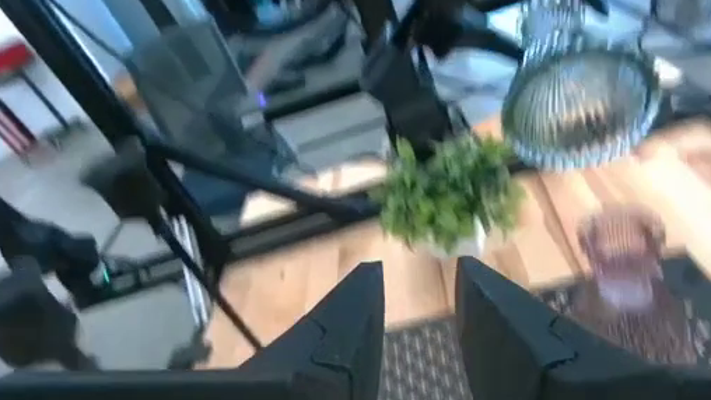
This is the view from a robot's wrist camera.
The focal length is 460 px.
Operator: What's the depth to the point at (363,305)? No need to be exact. Say it as you would aloud.
Robot: eight centimetres
Operator: What's the depth to the point at (149,69)? No need to be exact. Say it as you would aloud.
Robot: two hundred two centimetres
Operator: What's the depth to the point at (196,246)? No need to be exact. Say it as you would aloud.
Robot: sixty-eight centimetres
